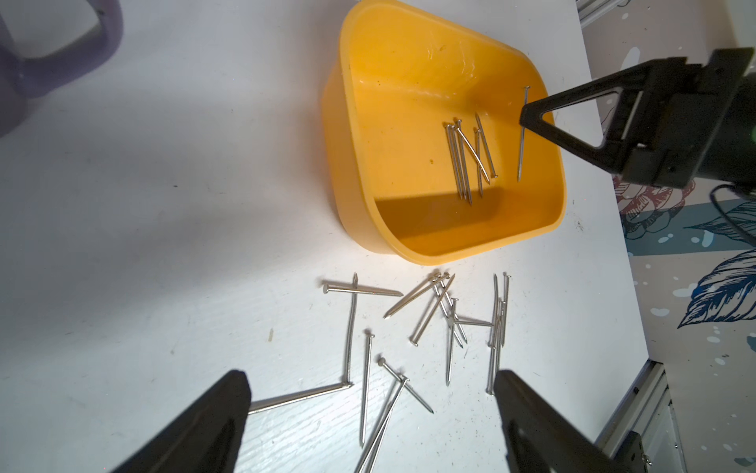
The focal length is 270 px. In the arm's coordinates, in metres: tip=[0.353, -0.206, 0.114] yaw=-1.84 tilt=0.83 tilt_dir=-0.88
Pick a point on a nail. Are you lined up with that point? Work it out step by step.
Nail: at (382, 360)
Spot straight below the gripper: (294, 335)
Error right in the image ≈ 0.069 m
Error up in the image ≈ -0.024 m
Image right, in the arm's axes = (cos(yaw), sin(yaw)) = (cos(-1.84), sin(-1.84)) = (-0.266, -0.964)
Image up, in the arm's axes = (-sin(yaw), cos(yaw)) = (0.964, -0.266)
Move = error right × image right + error up × image up = 0.069 × (-0.266, -0.964) + (-0.024) × (0.964, -0.266) = (-0.041, -0.060) m
New position = tip + move = (0.353, -0.206) + (-0.041, -0.060) = (0.312, -0.266) m
Distance to move = √((-0.041)² + (-0.060)²) = 0.073 m
Lined up (within 0.02 m)? 0.073 ≥ 0.02, so no
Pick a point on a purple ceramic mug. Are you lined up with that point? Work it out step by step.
Purple ceramic mug: at (75, 58)
Spot straight below the gripper: (294, 335)
Error right in the image ≈ -0.105 m
Error up in the image ≈ 0.114 m
Image right, in the arm's axes = (cos(yaw), sin(yaw)) = (cos(-1.84), sin(-1.84)) = (-0.266, -0.964)
Image up, in the arm's axes = (-sin(yaw), cos(yaw)) = (0.964, -0.266)
Move = error right × image right + error up × image up = -0.105 × (-0.266, -0.964) + 0.114 × (0.964, -0.266) = (0.138, 0.071) m
New position = tip + move = (0.353, -0.206) + (0.138, 0.071) = (0.491, -0.135) m
Distance to move = √(0.138² + 0.071²) = 0.155 m
Lined up (within 0.02 m)? 0.155 ≥ 0.02, so no
